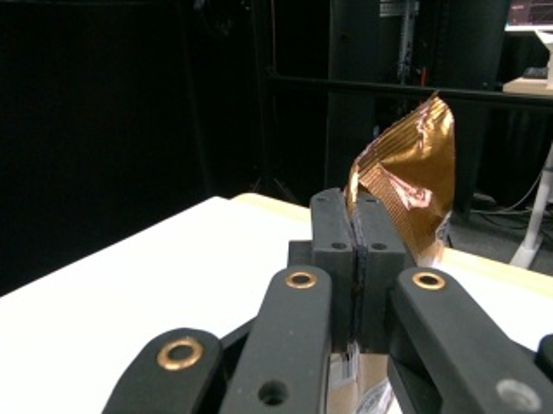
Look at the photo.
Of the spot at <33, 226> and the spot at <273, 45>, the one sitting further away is the spot at <273, 45>.
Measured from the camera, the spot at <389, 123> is 1.8 meters away.
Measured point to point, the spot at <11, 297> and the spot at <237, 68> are 1.2 meters apart.
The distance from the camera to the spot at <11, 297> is 0.5 meters.
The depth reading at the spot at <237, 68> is 1.4 meters.
